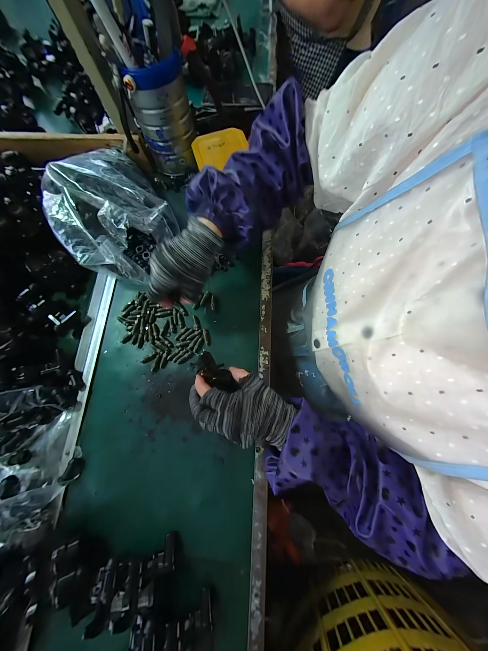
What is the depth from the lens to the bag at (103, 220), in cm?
36.7
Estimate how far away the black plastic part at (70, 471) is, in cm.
29.5
